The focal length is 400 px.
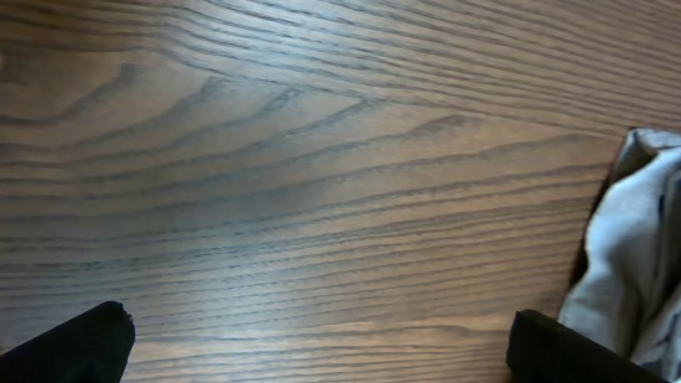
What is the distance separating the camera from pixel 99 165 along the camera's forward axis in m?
0.146

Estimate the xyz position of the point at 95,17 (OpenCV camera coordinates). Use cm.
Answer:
(-8.2, -5.8, 12.9)

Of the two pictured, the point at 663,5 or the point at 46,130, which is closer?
the point at 46,130

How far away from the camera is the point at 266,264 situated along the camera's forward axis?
0.189m

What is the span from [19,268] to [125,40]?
9.8cm

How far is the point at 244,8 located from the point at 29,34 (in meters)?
0.071

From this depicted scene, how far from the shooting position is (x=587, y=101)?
22.2 cm

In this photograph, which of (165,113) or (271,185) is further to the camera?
(271,185)

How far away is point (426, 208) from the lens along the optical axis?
210 mm

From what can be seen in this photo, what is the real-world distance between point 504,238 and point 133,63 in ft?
0.689

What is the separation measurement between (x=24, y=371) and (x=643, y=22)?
0.285 meters

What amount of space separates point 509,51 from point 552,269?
14.9 cm

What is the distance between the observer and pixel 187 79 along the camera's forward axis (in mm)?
147

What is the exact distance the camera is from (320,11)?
155 millimetres

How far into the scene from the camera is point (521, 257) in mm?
251

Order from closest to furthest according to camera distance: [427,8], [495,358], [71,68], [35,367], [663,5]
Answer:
[35,367] < [71,68] < [427,8] < [663,5] < [495,358]

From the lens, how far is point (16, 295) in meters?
0.153

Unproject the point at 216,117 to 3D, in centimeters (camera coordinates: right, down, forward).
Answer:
(-4.9, -2.9, 15.5)

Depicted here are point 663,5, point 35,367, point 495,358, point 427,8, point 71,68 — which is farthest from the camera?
point 495,358

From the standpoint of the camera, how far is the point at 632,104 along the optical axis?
23.6 centimetres

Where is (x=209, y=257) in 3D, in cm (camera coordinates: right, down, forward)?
(-5.8, 2.9, 17.6)

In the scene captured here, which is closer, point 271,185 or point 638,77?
point 271,185

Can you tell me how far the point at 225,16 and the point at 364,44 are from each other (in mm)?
57
